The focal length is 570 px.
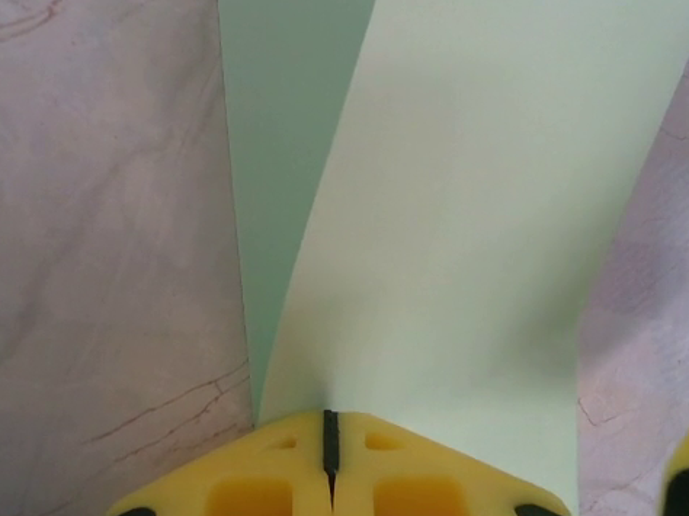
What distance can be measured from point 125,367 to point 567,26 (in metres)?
0.125

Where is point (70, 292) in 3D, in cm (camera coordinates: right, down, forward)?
(-3.3, 0.4, 6.7)

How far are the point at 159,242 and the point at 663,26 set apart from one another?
0.568 feet

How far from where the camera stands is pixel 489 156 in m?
0.120

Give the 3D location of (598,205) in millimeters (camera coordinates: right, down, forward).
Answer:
(70, -14, 158)

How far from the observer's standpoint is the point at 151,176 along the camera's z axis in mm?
72

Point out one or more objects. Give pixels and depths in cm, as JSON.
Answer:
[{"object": "paper", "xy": [496, 169], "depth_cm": 12.2}]

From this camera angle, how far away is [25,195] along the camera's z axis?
6.3 cm

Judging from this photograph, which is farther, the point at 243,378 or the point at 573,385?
the point at 573,385

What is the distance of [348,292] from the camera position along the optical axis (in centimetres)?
9.7

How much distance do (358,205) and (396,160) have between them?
0.012 meters

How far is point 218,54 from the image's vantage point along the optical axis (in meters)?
0.076

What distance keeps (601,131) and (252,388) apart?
0.120 meters

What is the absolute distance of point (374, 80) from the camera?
0.312 feet

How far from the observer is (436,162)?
0.109 m

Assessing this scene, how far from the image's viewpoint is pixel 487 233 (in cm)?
12.3

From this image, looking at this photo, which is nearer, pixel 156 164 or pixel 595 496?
pixel 156 164

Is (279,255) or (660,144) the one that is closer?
(279,255)
